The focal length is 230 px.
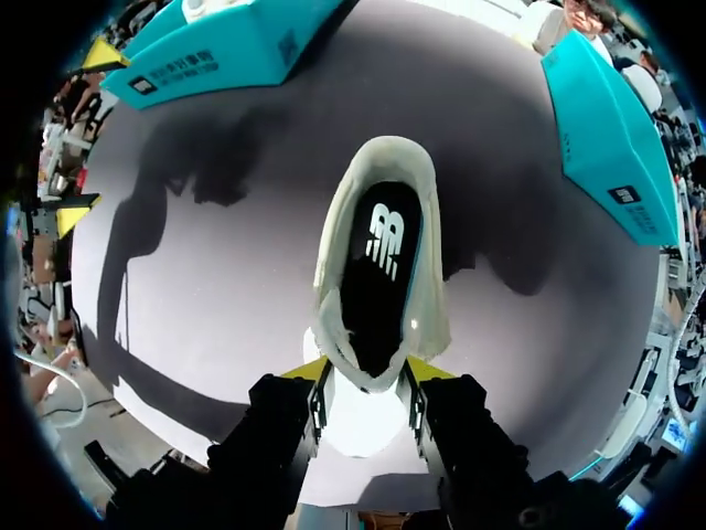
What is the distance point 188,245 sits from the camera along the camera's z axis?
218 millimetres

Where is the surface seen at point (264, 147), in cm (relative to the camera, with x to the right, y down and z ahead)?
(-11.8, -14.0, 21.6)

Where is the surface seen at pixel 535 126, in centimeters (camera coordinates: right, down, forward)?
(24.8, -21.6, 22.7)

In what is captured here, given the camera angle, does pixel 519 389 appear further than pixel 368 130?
Yes

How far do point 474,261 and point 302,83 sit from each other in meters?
0.300

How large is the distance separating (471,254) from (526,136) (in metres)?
0.203

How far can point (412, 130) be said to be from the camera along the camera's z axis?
8.77 inches

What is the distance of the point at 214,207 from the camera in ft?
0.714

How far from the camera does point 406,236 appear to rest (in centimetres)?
18.3

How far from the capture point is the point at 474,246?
233mm

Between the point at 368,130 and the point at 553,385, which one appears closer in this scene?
the point at 368,130

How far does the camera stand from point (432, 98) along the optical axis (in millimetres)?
220

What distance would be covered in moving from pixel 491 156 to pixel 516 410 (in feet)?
1.169

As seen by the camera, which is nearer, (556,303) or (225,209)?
(225,209)

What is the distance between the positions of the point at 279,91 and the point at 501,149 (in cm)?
28.9

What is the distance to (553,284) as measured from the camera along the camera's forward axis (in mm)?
241

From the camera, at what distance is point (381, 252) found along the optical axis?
187 millimetres
